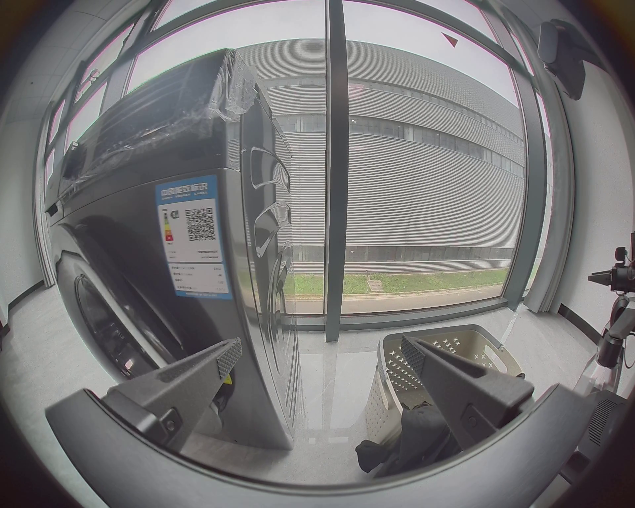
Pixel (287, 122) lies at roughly 0.632 meters from the camera.
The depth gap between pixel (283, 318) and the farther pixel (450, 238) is 0.463 meters.
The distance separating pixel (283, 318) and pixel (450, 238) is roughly 0.974 meters.
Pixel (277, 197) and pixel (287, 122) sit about 0.579 meters from each other.
